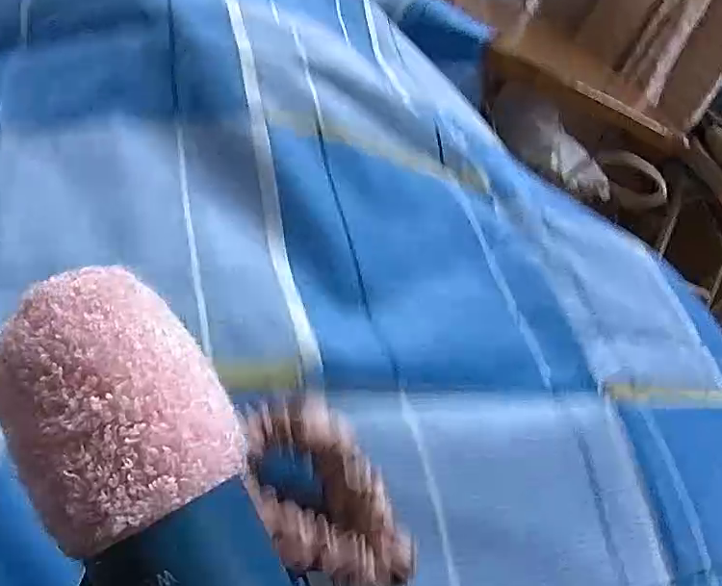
Operator: From the camera, how far is the spot at x=507, y=474 (cm)? Answer in JSON.
Robot: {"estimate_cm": 23.2}
Operator: how far away is the spot at x=562, y=122 from the spot at x=78, y=136
[cm] Answer in JSON.
Robot: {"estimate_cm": 78.1}
Operator: Report the depth difference of the spot at x=662, y=136 with respect to the spot at x=351, y=146. [cm] Answer in JSON.
Robot: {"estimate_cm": 51.3}
